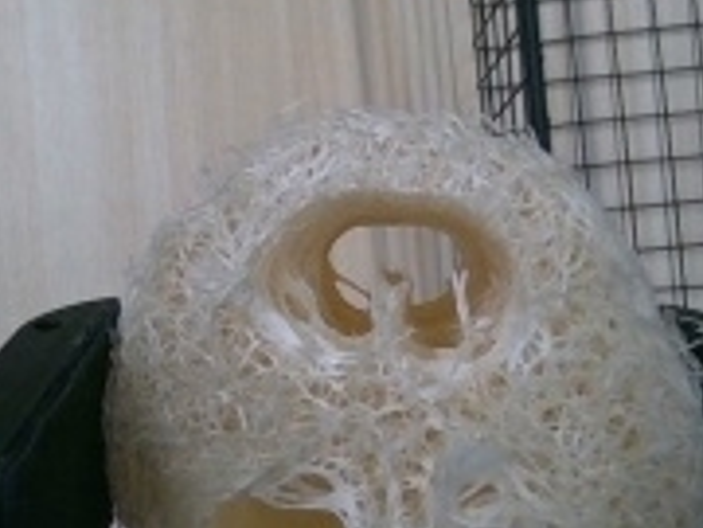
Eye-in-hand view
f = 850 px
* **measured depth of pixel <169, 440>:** 8.2 centimetres.
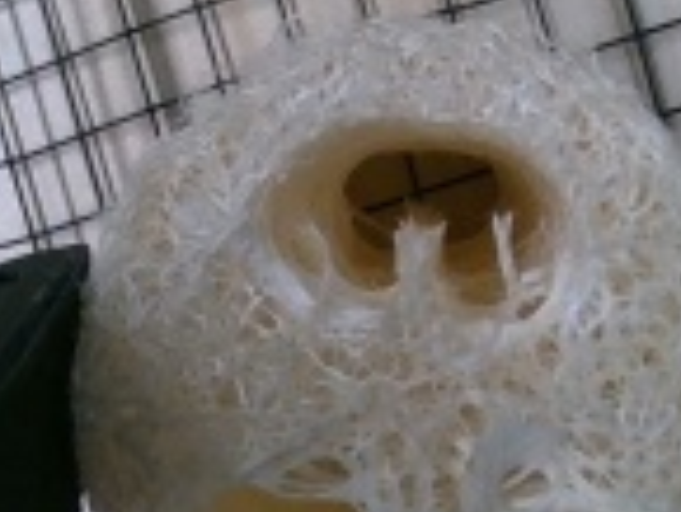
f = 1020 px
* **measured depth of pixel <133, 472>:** 8.3 centimetres.
